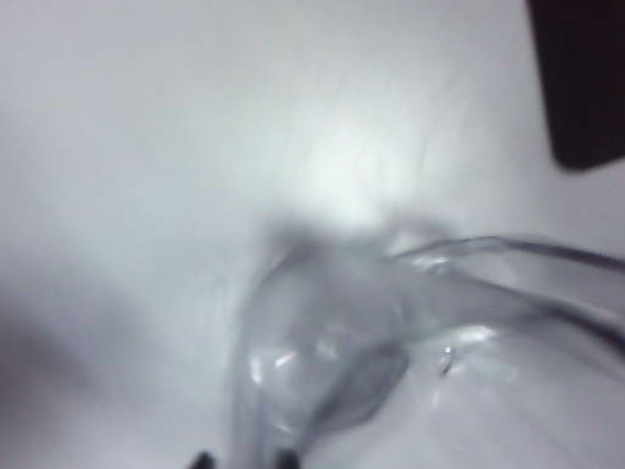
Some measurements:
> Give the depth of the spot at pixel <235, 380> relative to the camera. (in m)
roughly 0.178 m
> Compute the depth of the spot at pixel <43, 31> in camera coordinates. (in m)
roughly 0.148 m
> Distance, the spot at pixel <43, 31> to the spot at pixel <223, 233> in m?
roughly 0.072 m
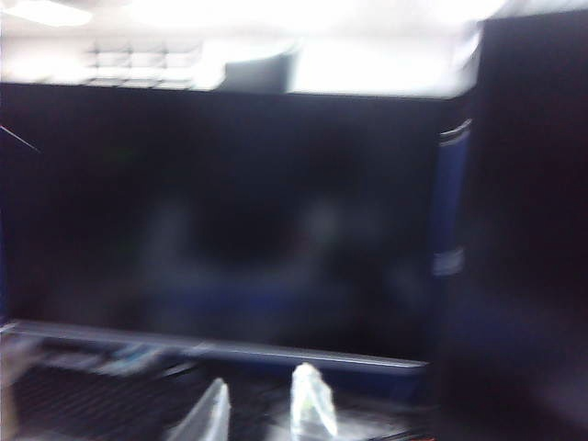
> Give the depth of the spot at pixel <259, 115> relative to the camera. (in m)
roughly 0.511 m
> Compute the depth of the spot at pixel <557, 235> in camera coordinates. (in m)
roughly 0.407 m
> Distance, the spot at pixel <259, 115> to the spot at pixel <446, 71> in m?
roughly 0.239 m
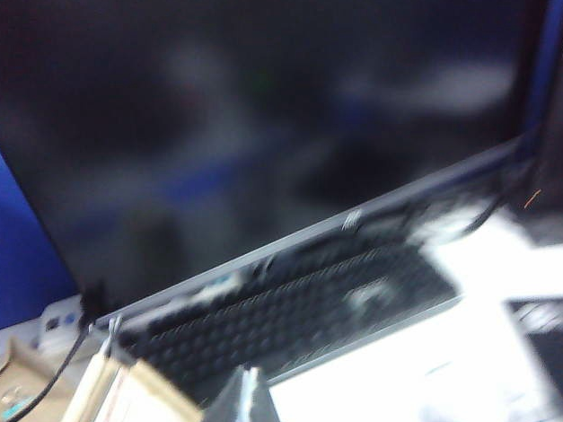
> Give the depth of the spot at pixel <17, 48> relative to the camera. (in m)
roughly 0.269 m
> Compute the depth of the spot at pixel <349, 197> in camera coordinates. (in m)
roughly 0.493 m
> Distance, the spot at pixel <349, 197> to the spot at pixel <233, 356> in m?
roughly 0.233 m
